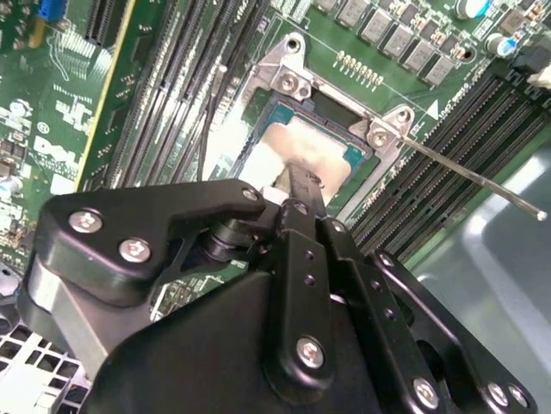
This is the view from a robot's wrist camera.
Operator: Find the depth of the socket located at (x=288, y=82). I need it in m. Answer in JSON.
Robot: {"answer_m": 0.140}
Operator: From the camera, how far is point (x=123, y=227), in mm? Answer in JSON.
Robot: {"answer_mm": 72}
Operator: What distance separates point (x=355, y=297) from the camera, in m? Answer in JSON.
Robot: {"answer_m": 0.090}
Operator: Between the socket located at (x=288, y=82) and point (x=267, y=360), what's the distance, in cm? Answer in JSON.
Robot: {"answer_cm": 11.1}
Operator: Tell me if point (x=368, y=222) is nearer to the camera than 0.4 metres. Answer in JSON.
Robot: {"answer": true}
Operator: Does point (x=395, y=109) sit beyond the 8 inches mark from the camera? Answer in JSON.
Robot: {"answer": false}
